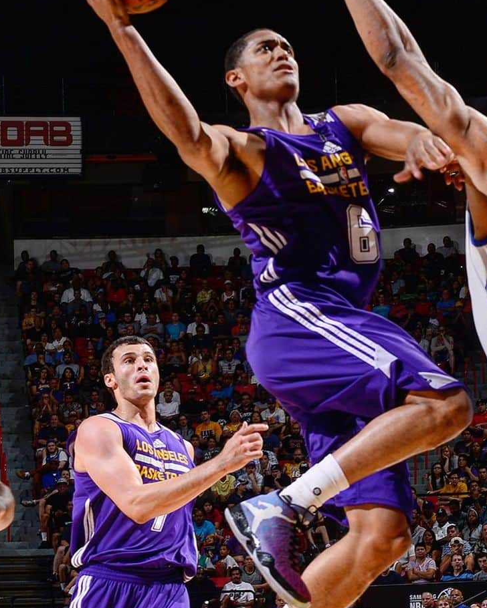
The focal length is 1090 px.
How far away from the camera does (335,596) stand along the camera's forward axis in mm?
4083

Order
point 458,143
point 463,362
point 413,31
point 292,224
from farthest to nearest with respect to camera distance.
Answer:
point 413,31
point 463,362
point 292,224
point 458,143

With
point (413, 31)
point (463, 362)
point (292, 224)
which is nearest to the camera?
point (292, 224)

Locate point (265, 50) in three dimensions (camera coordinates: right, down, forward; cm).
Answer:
(10, -112, 484)

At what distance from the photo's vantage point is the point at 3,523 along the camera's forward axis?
4.02 meters

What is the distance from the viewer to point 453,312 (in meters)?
22.6

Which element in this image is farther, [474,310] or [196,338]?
[196,338]

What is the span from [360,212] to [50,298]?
20384mm

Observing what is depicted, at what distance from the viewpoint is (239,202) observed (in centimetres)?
450

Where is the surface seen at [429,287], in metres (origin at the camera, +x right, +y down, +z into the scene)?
(3.99, -0.35, 23.36)

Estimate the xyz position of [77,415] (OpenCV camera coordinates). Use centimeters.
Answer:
(-307, 207, 2034)

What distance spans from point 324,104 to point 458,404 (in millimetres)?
21794

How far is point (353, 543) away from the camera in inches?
164

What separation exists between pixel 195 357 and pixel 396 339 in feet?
58.9

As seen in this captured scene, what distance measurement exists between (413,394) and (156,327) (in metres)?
19.3

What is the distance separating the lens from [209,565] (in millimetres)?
15710

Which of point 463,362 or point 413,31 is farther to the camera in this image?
point 413,31

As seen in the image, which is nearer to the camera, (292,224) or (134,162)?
(292,224)

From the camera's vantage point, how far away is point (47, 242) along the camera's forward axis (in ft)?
88.5

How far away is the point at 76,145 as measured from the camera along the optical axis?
23721 mm

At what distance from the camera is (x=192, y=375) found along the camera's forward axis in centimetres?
2172

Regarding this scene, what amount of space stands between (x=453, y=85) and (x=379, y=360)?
22157 mm

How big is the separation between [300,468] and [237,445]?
12.9m
